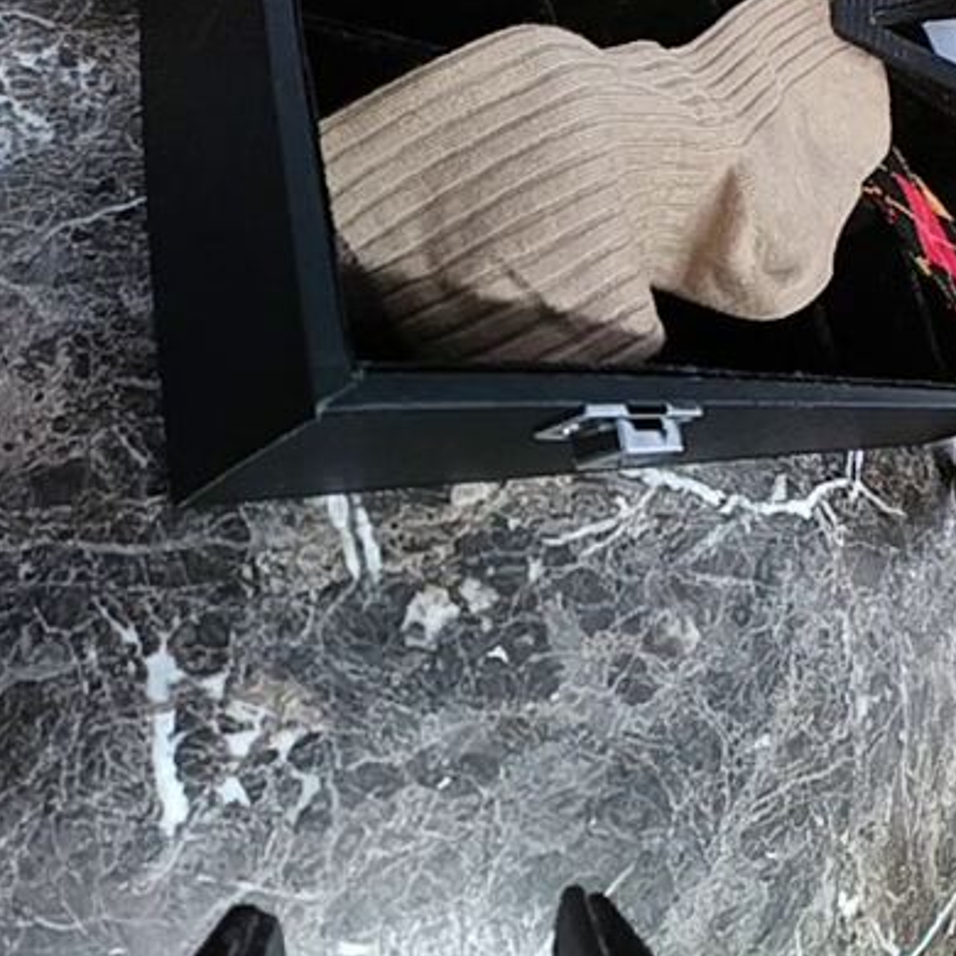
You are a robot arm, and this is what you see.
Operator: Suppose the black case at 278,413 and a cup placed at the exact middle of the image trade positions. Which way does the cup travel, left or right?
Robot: left
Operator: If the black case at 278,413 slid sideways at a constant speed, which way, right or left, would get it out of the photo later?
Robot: right
